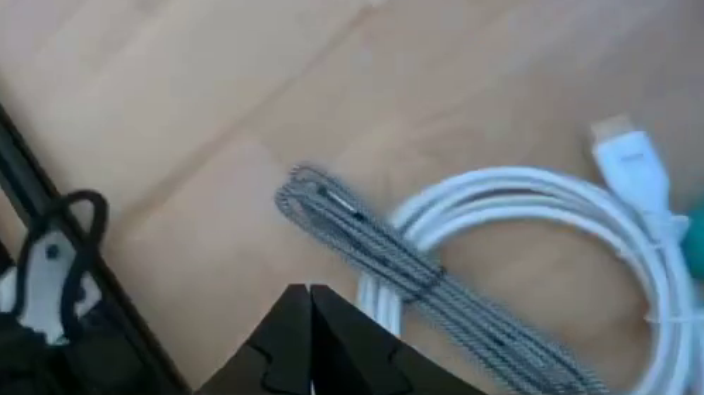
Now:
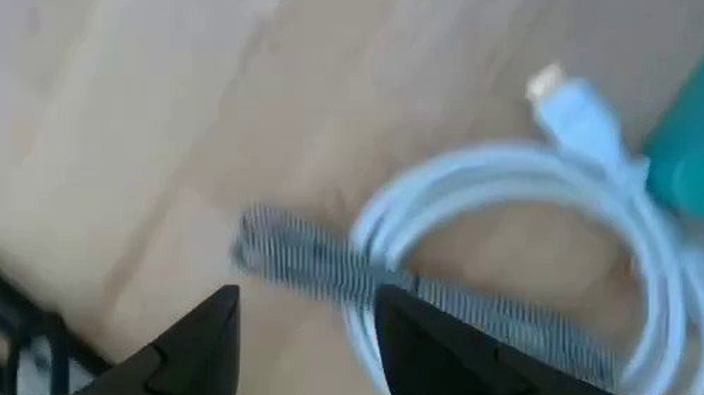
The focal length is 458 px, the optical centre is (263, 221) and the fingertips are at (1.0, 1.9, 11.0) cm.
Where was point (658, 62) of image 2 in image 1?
out of view
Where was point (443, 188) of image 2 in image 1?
[485, 197]
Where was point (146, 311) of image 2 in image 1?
[168, 235]
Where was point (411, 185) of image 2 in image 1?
[455, 187]
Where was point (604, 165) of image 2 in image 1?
[646, 213]
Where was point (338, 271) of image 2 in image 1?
[369, 245]
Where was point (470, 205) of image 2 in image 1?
[511, 216]
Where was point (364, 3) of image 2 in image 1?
[469, 13]
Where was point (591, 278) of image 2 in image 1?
[605, 315]
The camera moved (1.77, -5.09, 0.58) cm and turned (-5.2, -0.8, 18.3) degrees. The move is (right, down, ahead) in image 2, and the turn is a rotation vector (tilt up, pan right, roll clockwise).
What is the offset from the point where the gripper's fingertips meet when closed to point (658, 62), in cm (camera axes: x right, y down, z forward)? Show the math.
Match in image 1: out of view, so can't triangulate
Estimated depth ≈ 18.0 cm
Right of the camera ≈ 15.7 cm
Down from the camera ≈ -6.3 cm
From the fingertips = (right, down, depth) − fingertips = (15.7, -6.3, 18.0) − (1.0, 1.9, 11.0) = (14.7, -8.2, 7.0) cm
Between the fingers? no
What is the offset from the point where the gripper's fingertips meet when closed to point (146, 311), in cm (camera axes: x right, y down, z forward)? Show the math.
Match in image 1: (168, 235)
Lens distortion: small
Corrected for the turn = (168, 235) rotated by (5.2, 0.8, -18.3) degrees = (177, 222)
Disparity in y = 222 − 311 = -89 px
Pixels from centre = 222 − 221 = 1 px
Depth = (focal length × move down − pixels from centre × move ahead) ÷ disparity = (458 × (-5.09) − 1 × 0.58) ÷ (-89) = (-2331.22 − 0.58) ÷ (-89) = -2331.8 ÷ (-89) = 26.2 cm
Right of the camera = (x − centre x) × depth ÷ focal length = (146 − 263) × 26.2 ÷ 458 = -6.7 cm
Down from the camera = (y − centre y) × depth ÷ focal length = (311 − 221) × 26.2 ÷ 458 = 5.1 cm
From the fingertips = (right, down, depth) − fingertips = (-6.7, 5.1, 26.2) − (1.0, 1.9, 11.0) = (-7.7, 3.2, 15.2) cm
Between the fingers? no
